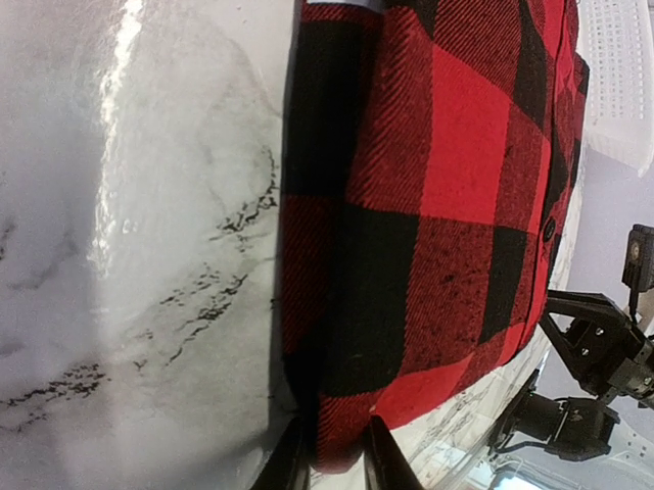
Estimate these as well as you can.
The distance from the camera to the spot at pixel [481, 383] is 224 millimetres.
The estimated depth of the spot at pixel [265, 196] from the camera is 71 millimetres.
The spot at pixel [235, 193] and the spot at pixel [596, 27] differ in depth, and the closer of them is the spot at pixel [235, 193].
